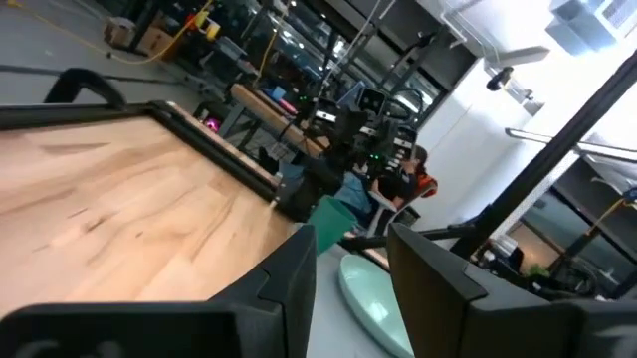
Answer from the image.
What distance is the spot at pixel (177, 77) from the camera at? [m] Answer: around 4.28 metres
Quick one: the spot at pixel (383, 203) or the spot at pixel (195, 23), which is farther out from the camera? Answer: the spot at pixel (195, 23)
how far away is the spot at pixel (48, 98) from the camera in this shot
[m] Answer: around 0.50 metres
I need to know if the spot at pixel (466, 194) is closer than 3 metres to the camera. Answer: no
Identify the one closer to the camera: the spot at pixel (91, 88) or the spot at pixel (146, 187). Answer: the spot at pixel (146, 187)
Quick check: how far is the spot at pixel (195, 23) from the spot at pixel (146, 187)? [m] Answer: around 4.17 metres
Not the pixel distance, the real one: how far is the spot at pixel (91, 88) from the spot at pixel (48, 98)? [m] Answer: around 0.06 metres
